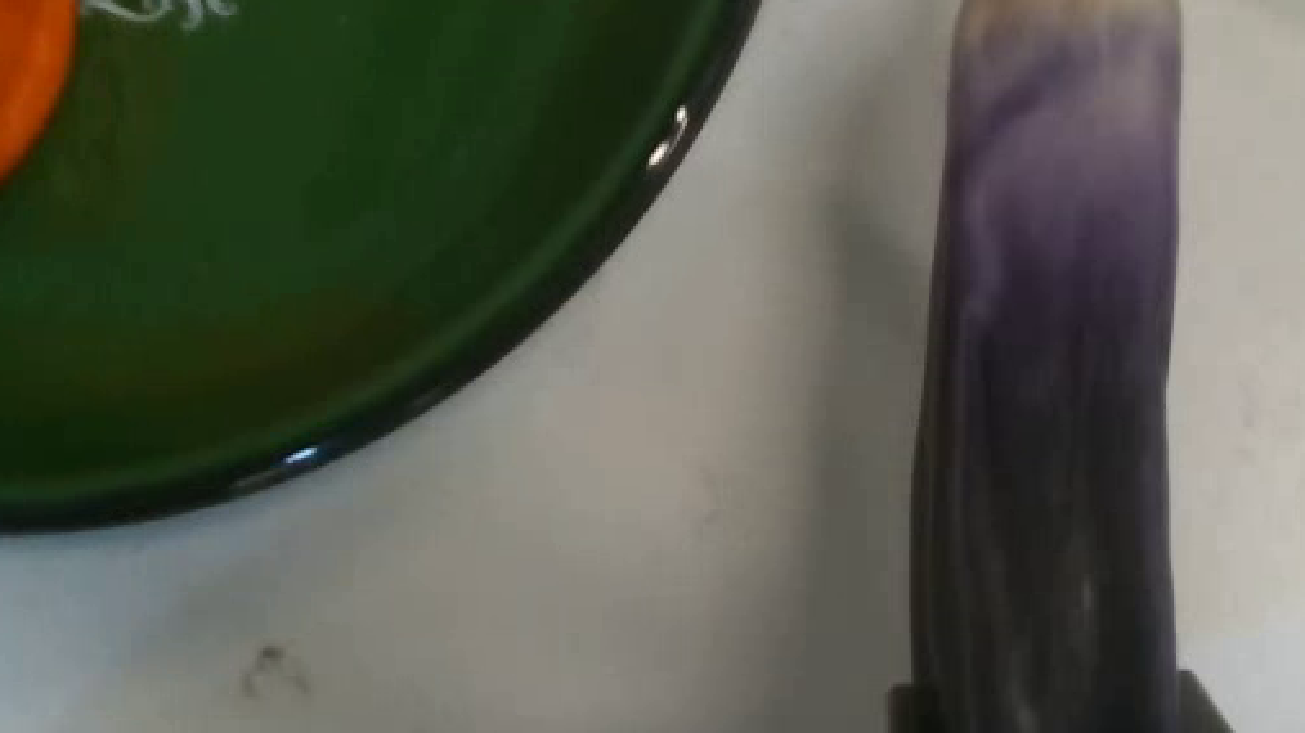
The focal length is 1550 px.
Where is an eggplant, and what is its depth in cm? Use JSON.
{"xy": [1041, 482], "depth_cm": 16.3}
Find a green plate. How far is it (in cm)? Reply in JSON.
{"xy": [361, 124], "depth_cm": 24.8}
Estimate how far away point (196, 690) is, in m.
0.244
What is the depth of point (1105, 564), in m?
0.161
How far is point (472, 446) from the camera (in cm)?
24.6
